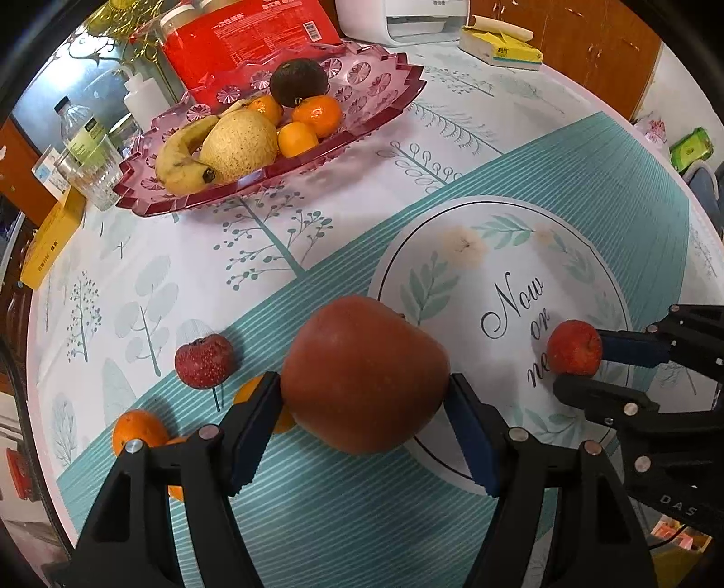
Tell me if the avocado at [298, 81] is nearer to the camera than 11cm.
No.
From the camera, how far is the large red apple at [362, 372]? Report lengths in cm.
8.8cm.
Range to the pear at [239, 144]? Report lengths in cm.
15.9cm.
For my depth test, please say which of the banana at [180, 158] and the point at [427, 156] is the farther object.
The point at [427, 156].
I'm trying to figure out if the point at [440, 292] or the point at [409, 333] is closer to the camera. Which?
The point at [409, 333].
